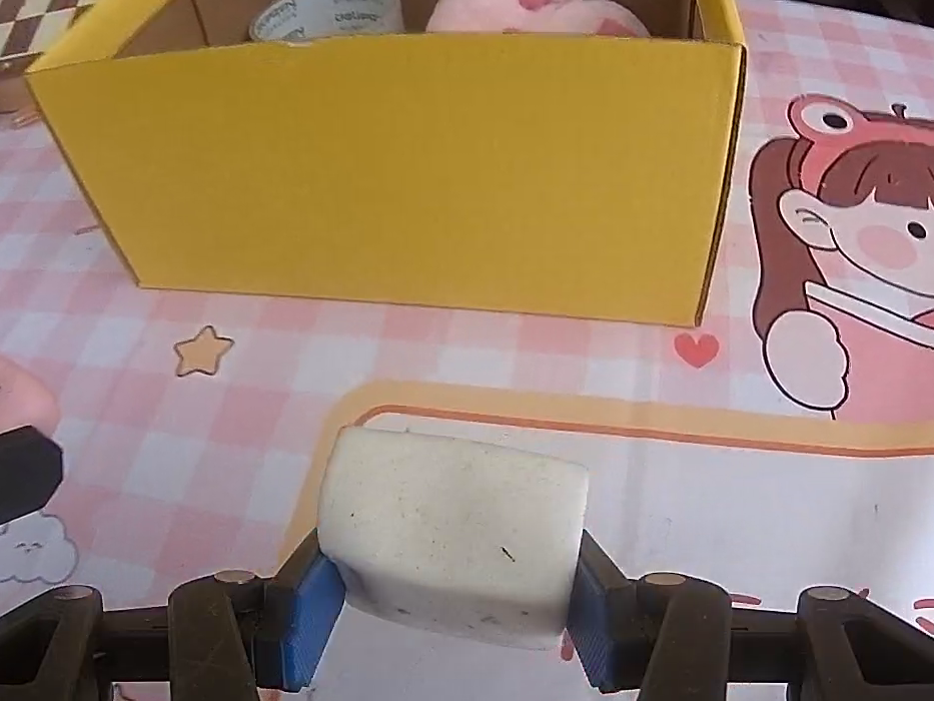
If the gripper always grabs whichever remaining object is closest to the camera, would it grab the cartoon girl later than the white eraser block at pixel (x=445, y=535)? Return JSON.
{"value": "yes"}
To stretch a string straight from the camera to one object, which needs the longer string, the white eraser block at pixel (x=445, y=535) or the cartoon girl? Return JSON.
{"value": "the cartoon girl"}
If this photo were printed on thin paper and viewed from the front, which side would the cartoon girl be on, left or right? Return JSON.
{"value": "right"}
Assuming x increases rightward, does the cartoon girl have a smaller x-coordinate than the image's centre pixel? Return JSON.
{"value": "no"}
Suppose the robot's fingers can barely span the white eraser block at pixel (x=445, y=535). Would they span the box at pixel (x=501, y=169)? Return JSON.
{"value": "no"}
